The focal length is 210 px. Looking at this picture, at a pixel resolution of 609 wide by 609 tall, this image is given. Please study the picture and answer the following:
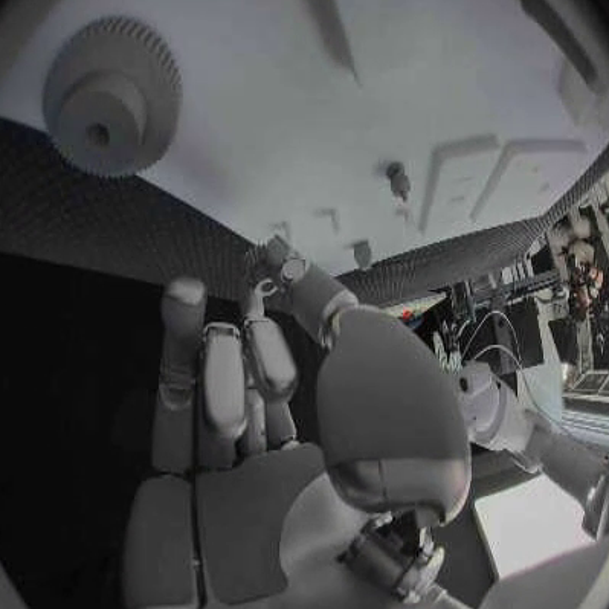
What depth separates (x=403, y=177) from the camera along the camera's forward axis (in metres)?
0.120

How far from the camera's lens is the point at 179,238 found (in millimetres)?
153

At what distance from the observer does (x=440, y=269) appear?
38.9cm

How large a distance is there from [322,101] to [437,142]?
8.1 centimetres

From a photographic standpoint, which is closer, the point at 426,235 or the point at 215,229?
the point at 215,229

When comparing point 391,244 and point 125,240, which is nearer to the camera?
point 125,240

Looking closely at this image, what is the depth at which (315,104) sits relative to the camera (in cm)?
8.2

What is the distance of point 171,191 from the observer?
0.345 ft

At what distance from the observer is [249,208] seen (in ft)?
0.467

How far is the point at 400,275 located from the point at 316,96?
36.1cm

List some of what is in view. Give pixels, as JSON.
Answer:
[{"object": "grey gear", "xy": [110, 99]}]

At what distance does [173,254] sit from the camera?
0.552ft

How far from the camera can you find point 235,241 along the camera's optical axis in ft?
0.597

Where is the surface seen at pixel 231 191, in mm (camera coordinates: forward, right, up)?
(123, -47, 60)

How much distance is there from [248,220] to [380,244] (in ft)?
0.536

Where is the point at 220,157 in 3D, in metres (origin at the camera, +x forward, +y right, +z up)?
(0.097, -0.045, 0.065)
